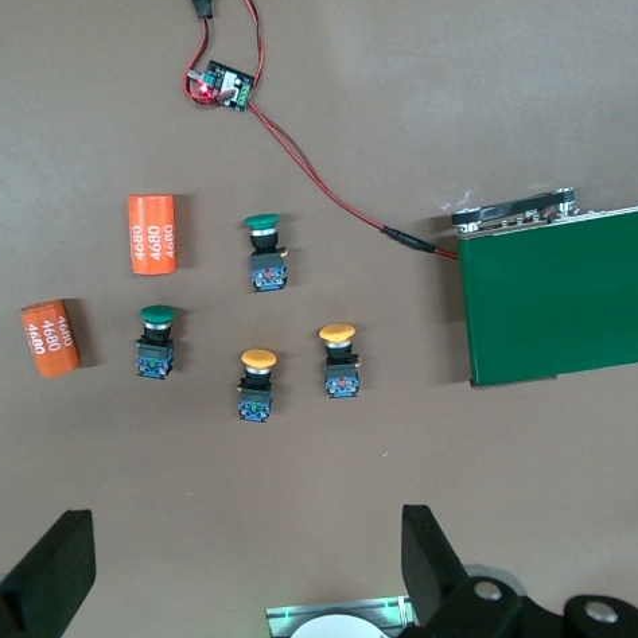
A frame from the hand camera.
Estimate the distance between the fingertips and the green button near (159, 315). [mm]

~435 millimetres.

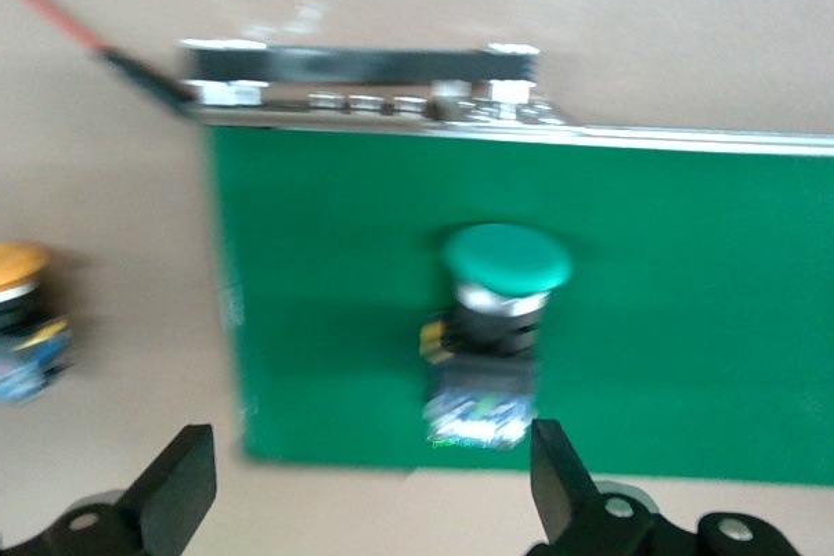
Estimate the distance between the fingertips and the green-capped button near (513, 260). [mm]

~73 millimetres.

